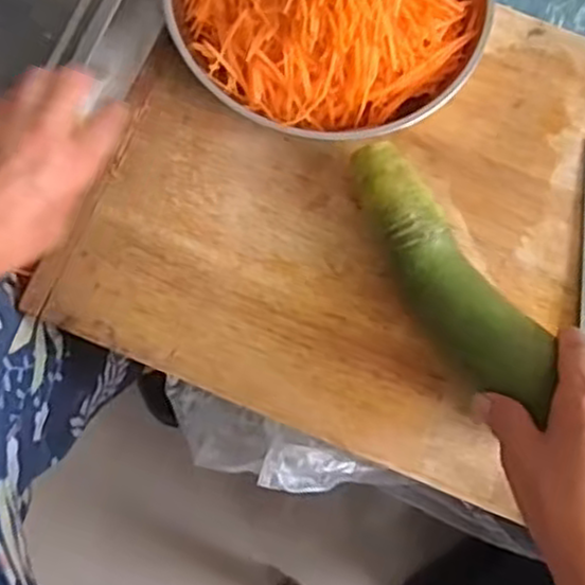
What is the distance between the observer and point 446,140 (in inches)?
23.06

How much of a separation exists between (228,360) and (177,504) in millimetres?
853

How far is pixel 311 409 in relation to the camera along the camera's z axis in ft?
1.820

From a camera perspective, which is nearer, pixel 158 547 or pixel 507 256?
pixel 507 256

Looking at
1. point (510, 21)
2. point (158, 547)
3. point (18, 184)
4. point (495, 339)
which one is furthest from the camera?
point (158, 547)

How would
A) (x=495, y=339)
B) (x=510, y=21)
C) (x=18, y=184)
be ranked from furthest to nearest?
(x=510, y=21) > (x=495, y=339) > (x=18, y=184)

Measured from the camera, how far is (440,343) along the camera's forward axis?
52.8 centimetres

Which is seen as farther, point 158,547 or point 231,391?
point 158,547

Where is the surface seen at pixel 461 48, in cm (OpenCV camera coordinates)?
(13.0, -18.7, 56.9)

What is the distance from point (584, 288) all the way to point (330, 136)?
0.216 m

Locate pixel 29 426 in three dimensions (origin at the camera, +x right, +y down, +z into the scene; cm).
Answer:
(-18.7, 9.2, 57.0)

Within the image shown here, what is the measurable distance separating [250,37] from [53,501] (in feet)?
3.378

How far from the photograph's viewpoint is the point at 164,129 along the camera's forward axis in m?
0.581

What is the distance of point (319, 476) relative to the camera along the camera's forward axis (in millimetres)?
550

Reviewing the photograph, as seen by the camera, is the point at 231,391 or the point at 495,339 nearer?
the point at 495,339

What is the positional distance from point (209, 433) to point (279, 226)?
0.156 m

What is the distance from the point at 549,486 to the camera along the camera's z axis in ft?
1.358

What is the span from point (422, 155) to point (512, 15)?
0.148m

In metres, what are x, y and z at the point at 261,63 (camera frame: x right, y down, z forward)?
(-0.023, -0.168, 0.545)

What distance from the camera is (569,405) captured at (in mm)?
439

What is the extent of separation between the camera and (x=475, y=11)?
569 millimetres

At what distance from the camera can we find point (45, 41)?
1.958 ft

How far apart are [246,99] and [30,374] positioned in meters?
0.252
